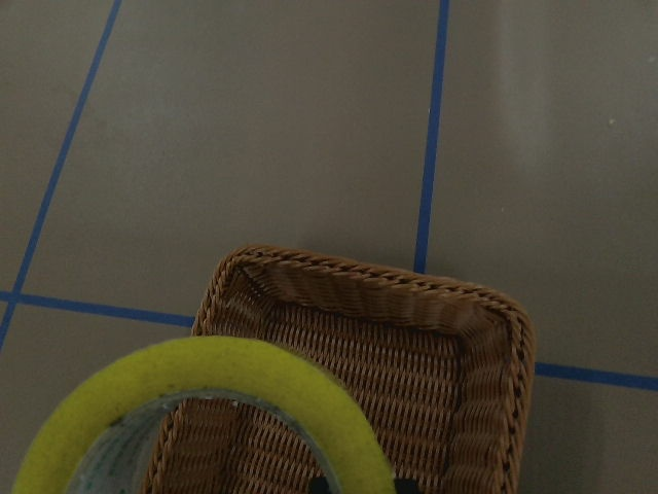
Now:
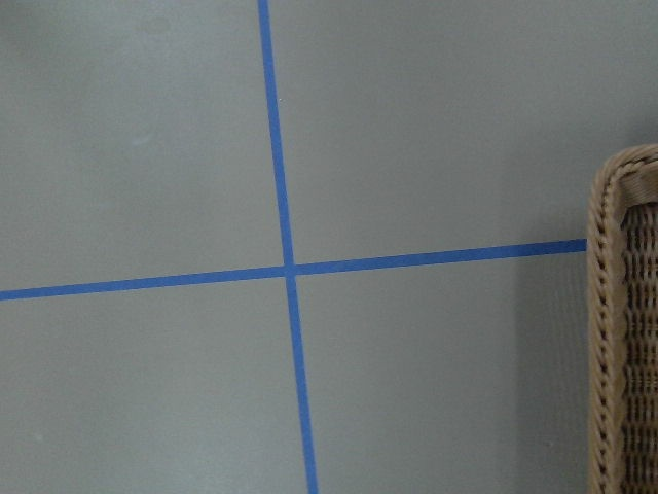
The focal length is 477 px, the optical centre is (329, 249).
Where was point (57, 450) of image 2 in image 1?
out of view
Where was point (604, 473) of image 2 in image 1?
out of view
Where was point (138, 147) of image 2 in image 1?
out of view
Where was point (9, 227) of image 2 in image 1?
out of view
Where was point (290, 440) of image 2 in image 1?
out of view
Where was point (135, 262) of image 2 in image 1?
out of view
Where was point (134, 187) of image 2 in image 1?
out of view
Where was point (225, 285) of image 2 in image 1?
out of view
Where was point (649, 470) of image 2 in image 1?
out of view
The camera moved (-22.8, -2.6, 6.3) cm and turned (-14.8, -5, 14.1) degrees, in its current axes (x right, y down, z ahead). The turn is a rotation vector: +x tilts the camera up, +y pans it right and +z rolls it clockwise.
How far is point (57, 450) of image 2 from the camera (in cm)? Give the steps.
Same point in image 1: out of view, so can't triangulate
Depth by eye ≈ 50.9 cm
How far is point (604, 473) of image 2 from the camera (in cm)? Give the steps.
Same point in image 1: out of view, so can't triangulate
Depth by eye ≈ 31.8 cm
